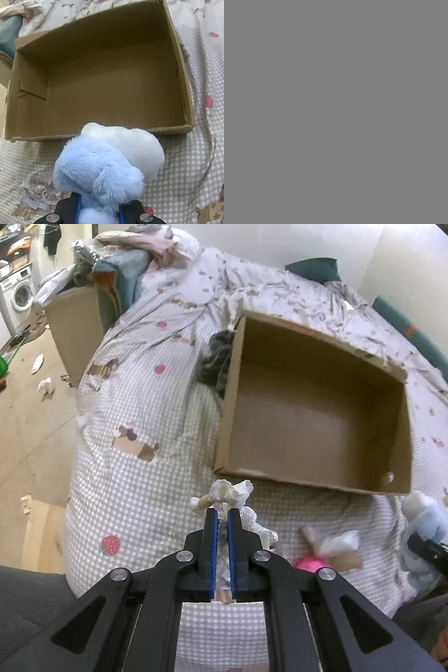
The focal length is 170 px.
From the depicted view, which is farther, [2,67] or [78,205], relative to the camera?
[2,67]

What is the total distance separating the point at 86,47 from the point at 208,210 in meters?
0.330

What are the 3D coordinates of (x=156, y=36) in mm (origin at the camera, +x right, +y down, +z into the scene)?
(81, -138, 279)

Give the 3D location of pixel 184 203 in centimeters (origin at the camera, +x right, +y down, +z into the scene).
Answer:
(9.3, 10.8, 17.3)

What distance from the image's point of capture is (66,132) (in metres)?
0.312

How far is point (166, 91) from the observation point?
266 millimetres

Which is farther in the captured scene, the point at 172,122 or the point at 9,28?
the point at 9,28

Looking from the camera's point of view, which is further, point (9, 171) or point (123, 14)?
point (9, 171)

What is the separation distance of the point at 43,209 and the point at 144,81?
0.278m

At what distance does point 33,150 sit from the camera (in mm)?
309

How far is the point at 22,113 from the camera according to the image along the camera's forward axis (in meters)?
0.292

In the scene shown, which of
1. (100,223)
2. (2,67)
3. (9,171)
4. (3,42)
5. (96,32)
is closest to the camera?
(100,223)

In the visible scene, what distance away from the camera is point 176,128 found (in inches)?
6.34

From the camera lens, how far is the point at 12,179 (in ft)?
0.980

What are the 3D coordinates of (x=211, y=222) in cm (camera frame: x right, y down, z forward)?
(12.2, 12.2, 14.3)

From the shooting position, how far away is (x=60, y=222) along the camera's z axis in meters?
0.065

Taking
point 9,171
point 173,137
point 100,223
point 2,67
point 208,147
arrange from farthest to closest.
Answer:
point 2,67, point 9,171, point 173,137, point 208,147, point 100,223

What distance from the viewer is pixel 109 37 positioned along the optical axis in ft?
0.946

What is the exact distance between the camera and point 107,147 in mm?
97

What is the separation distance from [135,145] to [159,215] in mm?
132

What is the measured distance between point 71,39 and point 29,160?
244 mm

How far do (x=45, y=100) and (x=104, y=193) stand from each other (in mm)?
318

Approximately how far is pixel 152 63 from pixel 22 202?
13.84 inches
